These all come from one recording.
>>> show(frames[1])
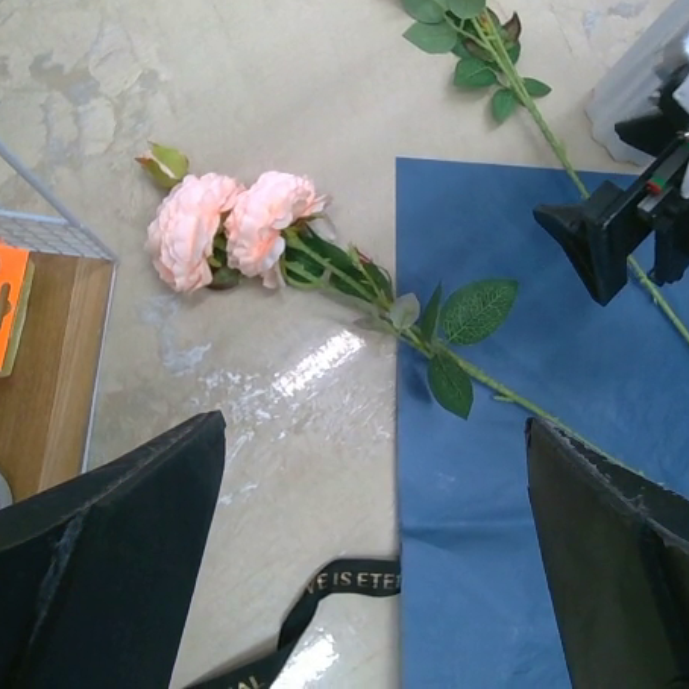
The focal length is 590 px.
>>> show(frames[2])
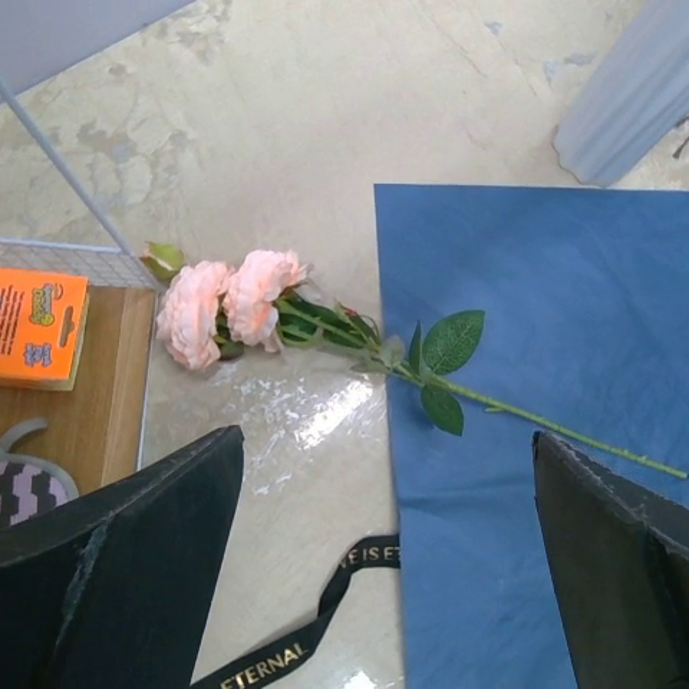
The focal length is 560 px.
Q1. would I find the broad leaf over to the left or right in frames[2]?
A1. Right

